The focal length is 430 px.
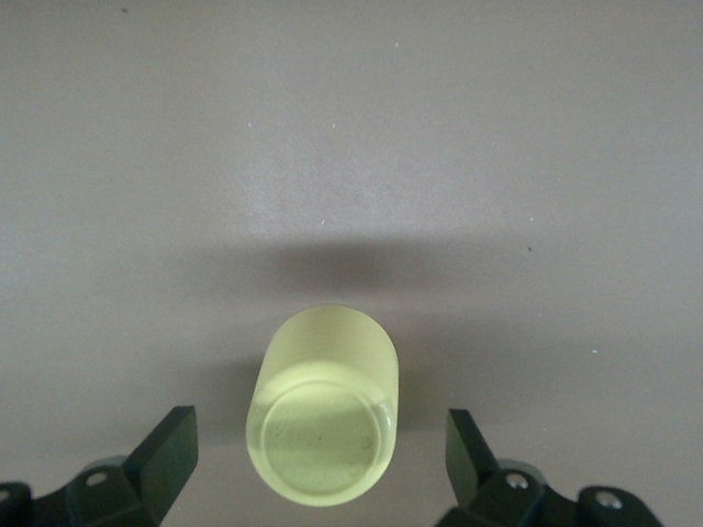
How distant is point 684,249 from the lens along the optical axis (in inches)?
9.22

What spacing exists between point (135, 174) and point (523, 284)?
0.223 m

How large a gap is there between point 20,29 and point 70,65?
3.2 centimetres

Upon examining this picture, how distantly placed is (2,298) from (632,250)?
1.157 ft

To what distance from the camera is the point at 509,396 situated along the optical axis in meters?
0.239

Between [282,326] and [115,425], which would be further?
[115,425]

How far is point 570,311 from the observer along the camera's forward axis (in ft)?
0.776

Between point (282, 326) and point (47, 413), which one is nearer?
point (282, 326)

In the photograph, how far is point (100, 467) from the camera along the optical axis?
107 millimetres

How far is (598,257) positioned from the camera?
234mm

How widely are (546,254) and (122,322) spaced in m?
0.240

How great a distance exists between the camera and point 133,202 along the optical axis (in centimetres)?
23.3

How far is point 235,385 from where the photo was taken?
0.239 metres

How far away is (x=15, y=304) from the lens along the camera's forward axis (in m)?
0.237

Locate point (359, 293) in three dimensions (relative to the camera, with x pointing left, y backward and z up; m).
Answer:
(-0.003, -0.236, -0.016)

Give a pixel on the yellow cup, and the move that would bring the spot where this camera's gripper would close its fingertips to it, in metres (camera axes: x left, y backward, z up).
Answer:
(323, 427), offset (0.001, 0.006, -0.001)

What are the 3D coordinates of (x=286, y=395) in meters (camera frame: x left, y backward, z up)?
(0.025, -0.157, -0.048)
